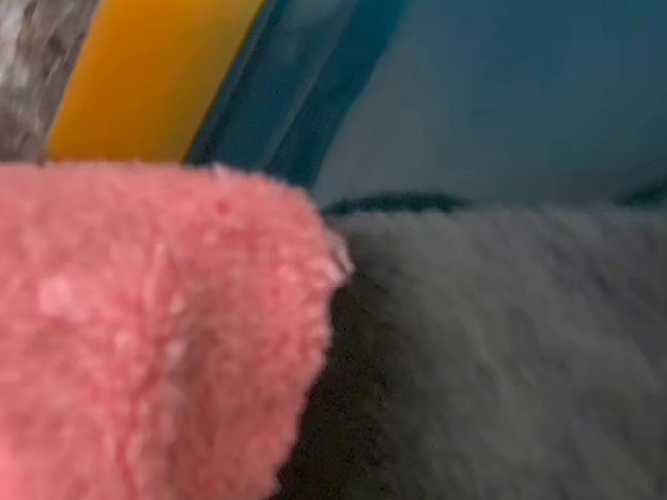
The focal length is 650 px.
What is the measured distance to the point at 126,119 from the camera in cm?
10.8

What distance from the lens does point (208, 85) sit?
0.107 meters

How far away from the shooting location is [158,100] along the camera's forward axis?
0.352ft

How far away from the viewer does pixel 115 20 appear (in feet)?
0.353
